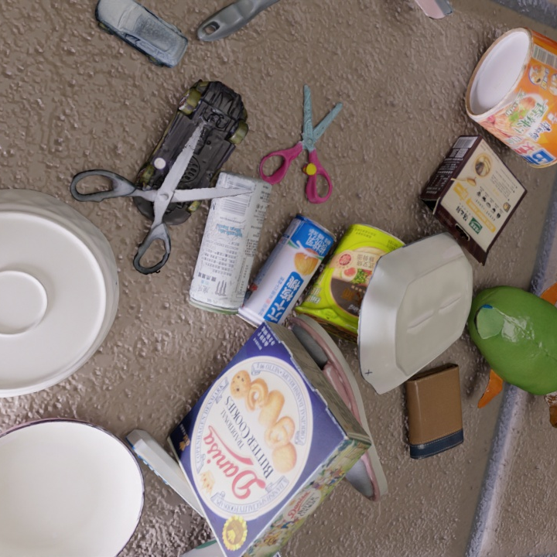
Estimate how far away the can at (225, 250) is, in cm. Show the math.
Edges: (246, 177), (212, 311)
True size ≈ 14.8 cm
Size in the image = √((246 - 212)² + (311 - 177)²) = 138 px
Focal length ≈ 710 px
Distance = focal length · true size / size in the image = 710 · 14.8 / 138 = 76.1 cm
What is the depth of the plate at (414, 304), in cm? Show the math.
Edges: (446, 233), (379, 393)
True size ≈ 20.5 cm
Size in the image = √((446 - 379)² + (393 - 233)²) = 173 px
Distance = focal length · true size / size in the image = 710 · 20.5 / 173 = 84.1 cm
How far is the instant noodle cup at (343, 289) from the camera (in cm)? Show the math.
Edges: (375, 227), (323, 325)
True size ≈ 13.0 cm
Size in the image = √((375 - 323)² + (325 - 227)²) = 111 px
Distance = focal length · true size / size in the image = 710 · 13.0 / 111 = 83.2 cm
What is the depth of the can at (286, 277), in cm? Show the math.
Edges: (317, 223), (253, 326)
True size ≈ 13.7 cm
Size in the image = √((317 - 253)² + (326 - 223)²) = 121 px
Distance = focal length · true size / size in the image = 710 · 13.7 / 121 = 80.4 cm
